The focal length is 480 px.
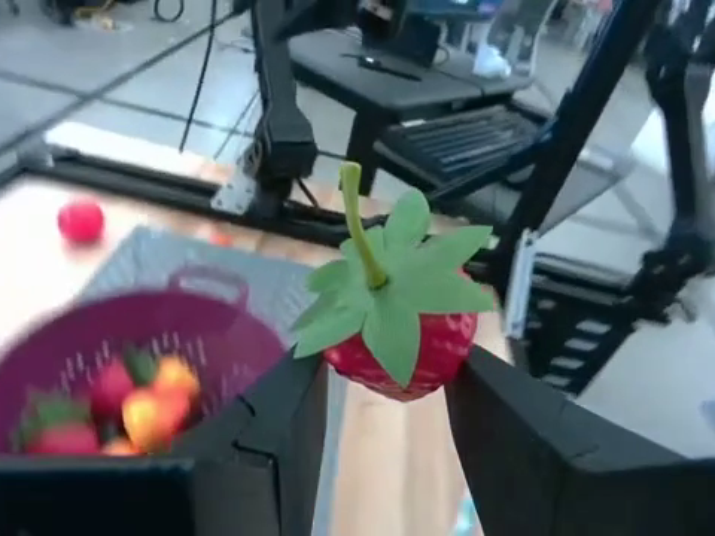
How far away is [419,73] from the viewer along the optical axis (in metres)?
1.064

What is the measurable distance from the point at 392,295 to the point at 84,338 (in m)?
0.240

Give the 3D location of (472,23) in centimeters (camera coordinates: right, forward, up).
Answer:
(27.6, 116.6, 58.8)

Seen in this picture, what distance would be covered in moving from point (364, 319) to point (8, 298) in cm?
56.4

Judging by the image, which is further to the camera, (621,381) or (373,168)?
(621,381)

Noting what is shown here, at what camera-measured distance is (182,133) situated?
8.854 feet

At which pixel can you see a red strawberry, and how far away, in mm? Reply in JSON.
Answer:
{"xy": [399, 346], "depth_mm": 84}

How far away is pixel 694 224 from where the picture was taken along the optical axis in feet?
2.211

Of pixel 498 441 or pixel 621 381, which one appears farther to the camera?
pixel 621 381

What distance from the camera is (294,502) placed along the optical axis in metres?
0.068

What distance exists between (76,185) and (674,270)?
86.9cm

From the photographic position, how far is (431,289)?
0.285 ft

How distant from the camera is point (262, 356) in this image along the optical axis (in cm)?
29.1

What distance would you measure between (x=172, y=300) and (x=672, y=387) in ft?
6.726

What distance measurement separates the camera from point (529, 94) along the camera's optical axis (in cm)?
123.5

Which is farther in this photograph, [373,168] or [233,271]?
[373,168]

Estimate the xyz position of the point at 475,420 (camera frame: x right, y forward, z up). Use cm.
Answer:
(2.1, 8.6, -2.7)

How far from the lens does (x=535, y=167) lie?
63.0 cm
